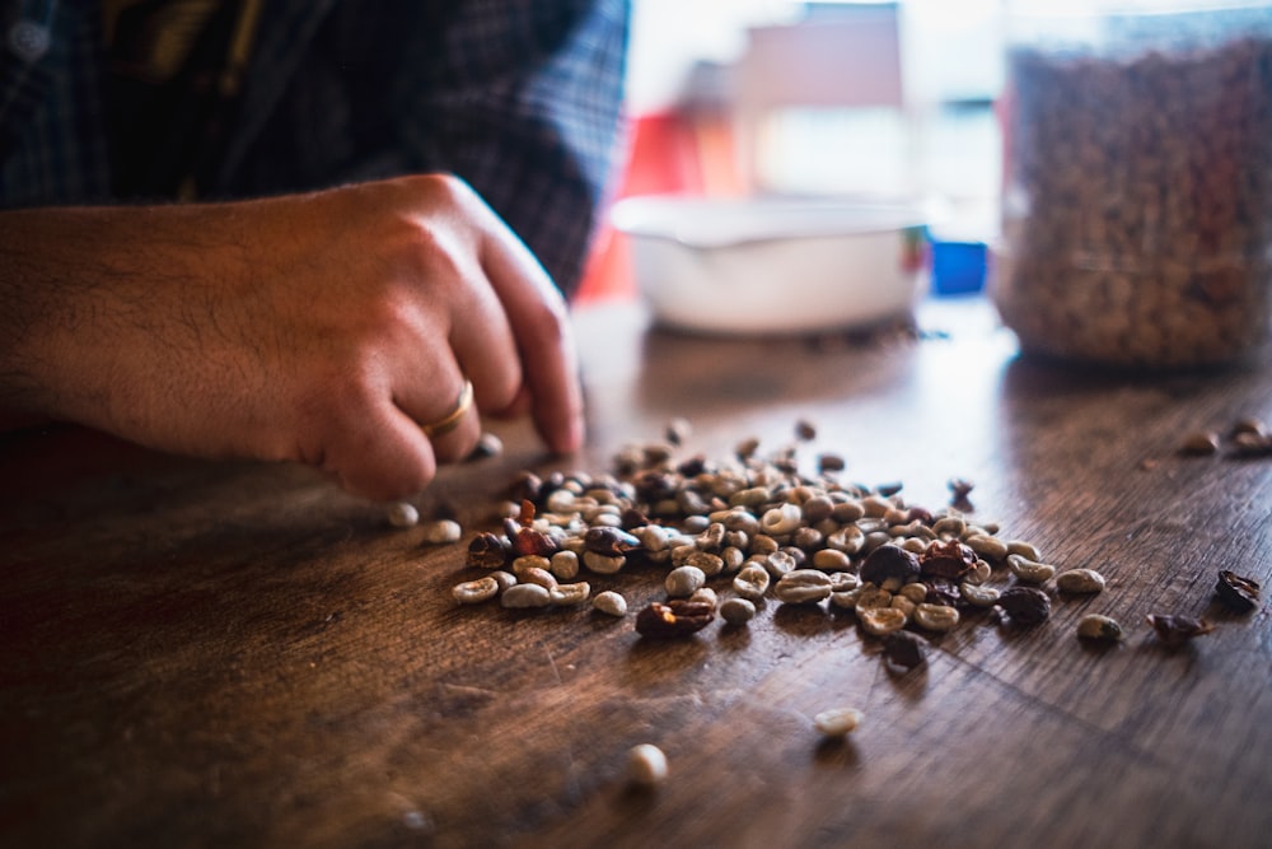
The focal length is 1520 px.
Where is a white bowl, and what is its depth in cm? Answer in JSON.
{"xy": [775, 261], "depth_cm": 69.3}
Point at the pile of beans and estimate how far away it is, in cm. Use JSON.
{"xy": [758, 547], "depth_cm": 46.6}
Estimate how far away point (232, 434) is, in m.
0.48
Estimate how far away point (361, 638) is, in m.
0.42
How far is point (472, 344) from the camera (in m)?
0.52
